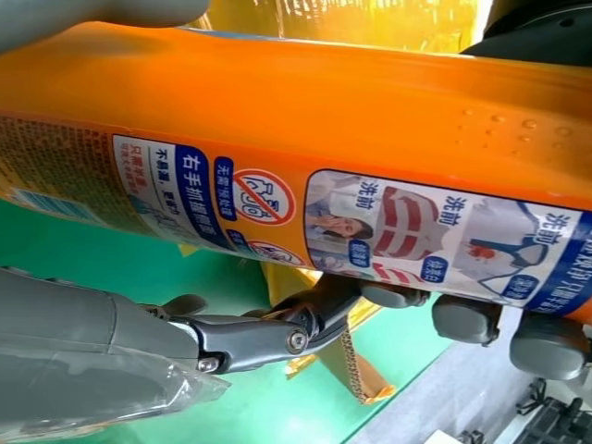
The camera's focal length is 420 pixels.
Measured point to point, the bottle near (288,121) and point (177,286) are 25 centimetres apart.
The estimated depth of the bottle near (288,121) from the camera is 9 centimetres.
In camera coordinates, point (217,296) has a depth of 34 centimetres.
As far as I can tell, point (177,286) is 31 centimetres from the camera.
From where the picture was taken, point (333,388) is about 50 centimetres away.
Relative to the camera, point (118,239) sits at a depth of 27 centimetres.
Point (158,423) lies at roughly 34 centimetres from the camera.
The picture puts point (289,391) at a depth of 44 centimetres.
